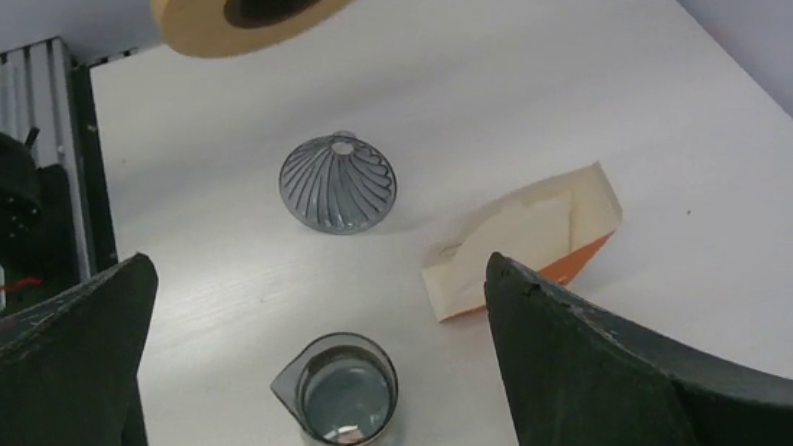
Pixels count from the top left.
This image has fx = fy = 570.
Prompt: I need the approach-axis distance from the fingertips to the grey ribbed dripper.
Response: around 0.292 metres

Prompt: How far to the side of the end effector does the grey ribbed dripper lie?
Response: 0.010 metres to the right

